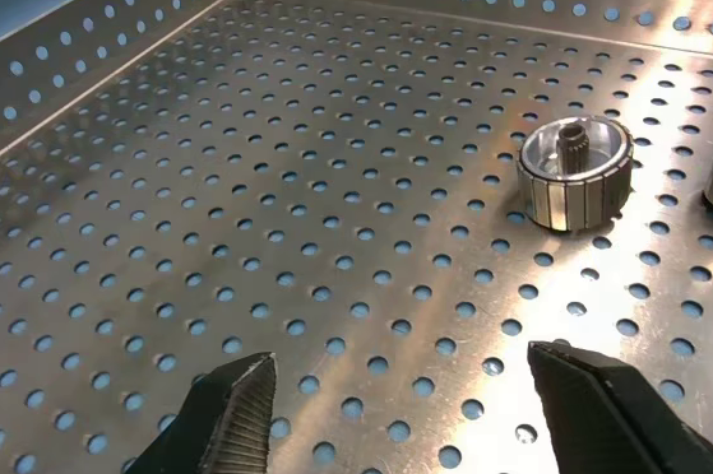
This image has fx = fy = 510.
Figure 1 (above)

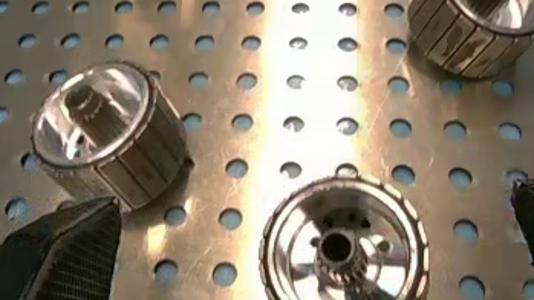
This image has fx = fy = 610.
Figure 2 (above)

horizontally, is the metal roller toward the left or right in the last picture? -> Left
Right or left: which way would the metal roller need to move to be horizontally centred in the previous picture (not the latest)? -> Left
